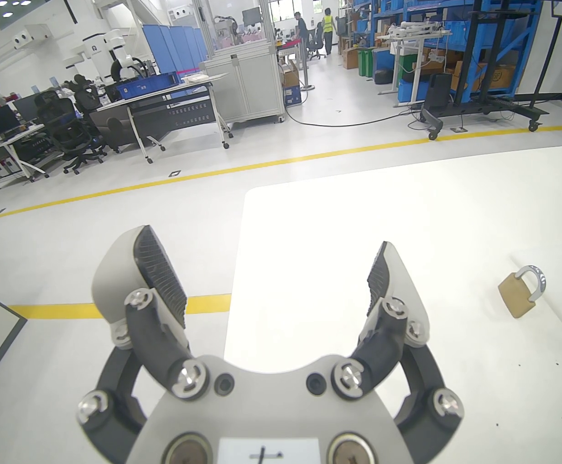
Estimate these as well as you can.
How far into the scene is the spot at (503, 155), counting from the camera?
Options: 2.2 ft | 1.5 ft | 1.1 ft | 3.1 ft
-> 1.5 ft
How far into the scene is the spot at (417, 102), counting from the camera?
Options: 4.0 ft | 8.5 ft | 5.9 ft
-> 8.5 ft
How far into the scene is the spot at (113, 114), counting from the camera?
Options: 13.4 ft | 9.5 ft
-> 9.5 ft
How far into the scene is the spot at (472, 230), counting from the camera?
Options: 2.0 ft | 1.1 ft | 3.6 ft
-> 1.1 ft
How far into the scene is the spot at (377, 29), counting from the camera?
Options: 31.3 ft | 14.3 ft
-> 14.3 ft
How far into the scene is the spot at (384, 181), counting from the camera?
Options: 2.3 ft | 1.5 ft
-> 1.5 ft
